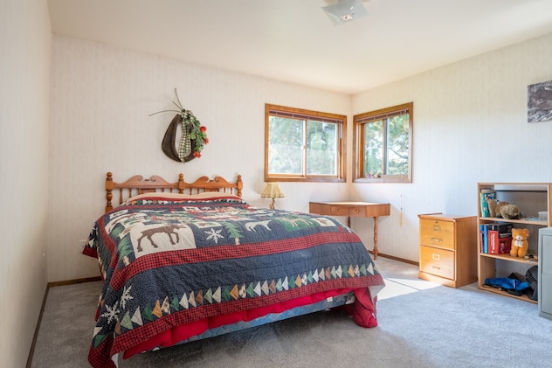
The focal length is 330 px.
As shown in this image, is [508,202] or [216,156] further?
[216,156]

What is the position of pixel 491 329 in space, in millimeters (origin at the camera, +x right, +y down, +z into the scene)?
(1489, 1003, 2298)

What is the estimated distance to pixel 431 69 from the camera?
4070 millimetres

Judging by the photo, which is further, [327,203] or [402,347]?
[327,203]

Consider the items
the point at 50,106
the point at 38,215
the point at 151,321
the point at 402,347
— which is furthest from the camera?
the point at 50,106

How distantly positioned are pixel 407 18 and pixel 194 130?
2.43 metres

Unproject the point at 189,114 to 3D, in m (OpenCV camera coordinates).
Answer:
(-1.00, -0.81, 3.87)

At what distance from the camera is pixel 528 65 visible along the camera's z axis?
125 inches

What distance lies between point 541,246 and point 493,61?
1984 mm

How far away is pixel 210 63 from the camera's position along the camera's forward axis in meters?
3.99

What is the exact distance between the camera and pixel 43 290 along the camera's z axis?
281 centimetres

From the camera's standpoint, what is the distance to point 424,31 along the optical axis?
10.1ft

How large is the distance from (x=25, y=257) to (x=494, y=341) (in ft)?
9.38

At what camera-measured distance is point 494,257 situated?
3.09 meters

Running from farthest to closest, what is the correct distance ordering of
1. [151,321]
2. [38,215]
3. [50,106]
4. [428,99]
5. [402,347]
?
[428,99] → [50,106] → [38,215] → [402,347] → [151,321]

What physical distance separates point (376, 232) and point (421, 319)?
2130 millimetres

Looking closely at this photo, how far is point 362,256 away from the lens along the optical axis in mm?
2365

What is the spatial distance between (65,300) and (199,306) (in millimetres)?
1828

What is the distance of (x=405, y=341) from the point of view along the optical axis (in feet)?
6.87

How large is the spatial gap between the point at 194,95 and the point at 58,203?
1840 millimetres

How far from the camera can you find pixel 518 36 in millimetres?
3128

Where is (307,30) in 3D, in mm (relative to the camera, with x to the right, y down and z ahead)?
(296, -1426, 3086)

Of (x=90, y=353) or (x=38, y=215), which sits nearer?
(x=90, y=353)
